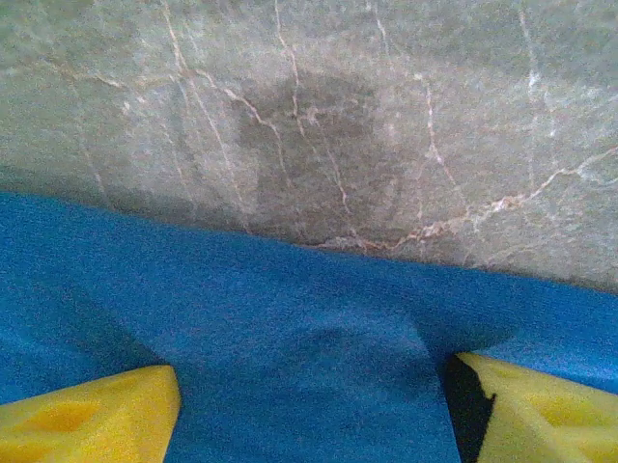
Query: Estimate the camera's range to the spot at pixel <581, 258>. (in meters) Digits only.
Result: 0.086
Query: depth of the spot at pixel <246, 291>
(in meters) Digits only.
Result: 0.084
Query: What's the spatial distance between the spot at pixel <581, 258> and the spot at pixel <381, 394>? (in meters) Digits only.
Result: 0.057
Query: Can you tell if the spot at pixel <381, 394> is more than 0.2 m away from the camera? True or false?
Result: False.
